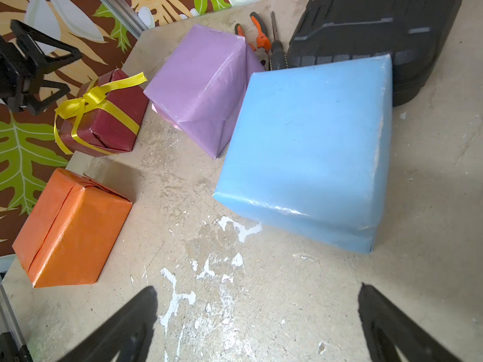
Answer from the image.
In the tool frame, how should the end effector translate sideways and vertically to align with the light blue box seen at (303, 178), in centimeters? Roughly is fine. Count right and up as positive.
[3, 2]
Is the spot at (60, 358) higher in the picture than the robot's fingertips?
no
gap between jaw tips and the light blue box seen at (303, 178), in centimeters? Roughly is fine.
9
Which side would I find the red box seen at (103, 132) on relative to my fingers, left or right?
left
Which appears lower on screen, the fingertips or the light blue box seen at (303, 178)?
the fingertips
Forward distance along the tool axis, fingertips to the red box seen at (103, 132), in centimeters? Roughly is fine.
30
